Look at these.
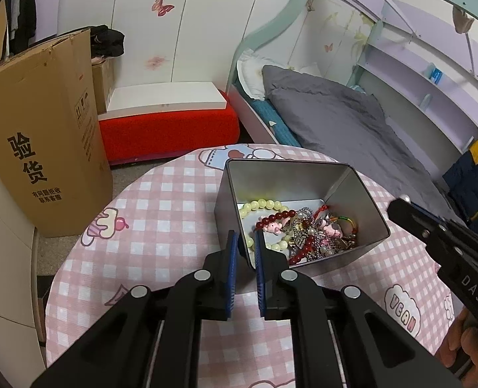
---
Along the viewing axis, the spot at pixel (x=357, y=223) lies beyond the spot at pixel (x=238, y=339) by 6.0 cm.
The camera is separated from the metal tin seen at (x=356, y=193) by 19.7 cm.
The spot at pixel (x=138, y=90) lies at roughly 95.3 cm from the camera.
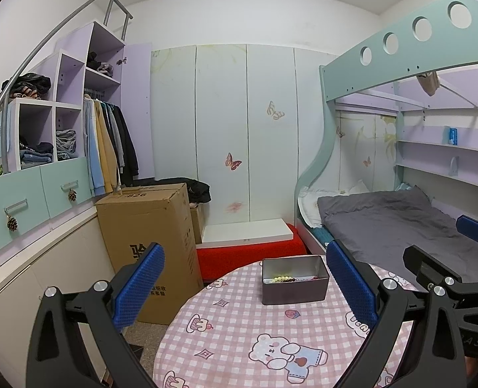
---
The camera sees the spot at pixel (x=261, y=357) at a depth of 26.7 cm.
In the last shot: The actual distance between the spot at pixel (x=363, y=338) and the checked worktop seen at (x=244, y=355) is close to 22.0 cm.
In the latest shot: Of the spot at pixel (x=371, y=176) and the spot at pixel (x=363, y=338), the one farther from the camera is the spot at pixel (x=371, y=176).
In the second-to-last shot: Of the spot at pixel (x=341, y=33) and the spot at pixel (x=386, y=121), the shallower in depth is the spot at pixel (x=341, y=33).
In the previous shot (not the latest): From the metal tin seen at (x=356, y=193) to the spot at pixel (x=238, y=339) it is 18.5 cm.
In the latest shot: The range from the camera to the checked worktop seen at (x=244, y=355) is 27.4 cm.
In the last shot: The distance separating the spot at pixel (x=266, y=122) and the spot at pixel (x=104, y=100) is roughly 132.0 cm.
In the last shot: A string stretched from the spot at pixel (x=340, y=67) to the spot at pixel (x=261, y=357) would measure 155.4 cm.
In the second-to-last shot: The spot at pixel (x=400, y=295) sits 17.9 cm from the camera.
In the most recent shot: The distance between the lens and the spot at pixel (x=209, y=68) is 134.8 cm.
